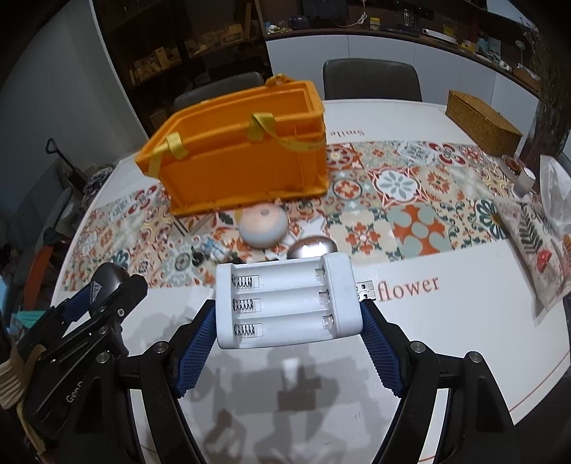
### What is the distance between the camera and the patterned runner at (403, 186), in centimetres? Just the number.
34.1

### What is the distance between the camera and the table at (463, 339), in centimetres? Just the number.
19.2

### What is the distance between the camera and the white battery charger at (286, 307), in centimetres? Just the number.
11.1

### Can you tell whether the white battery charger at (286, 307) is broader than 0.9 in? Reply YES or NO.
YES.

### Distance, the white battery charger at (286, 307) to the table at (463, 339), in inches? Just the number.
9.9

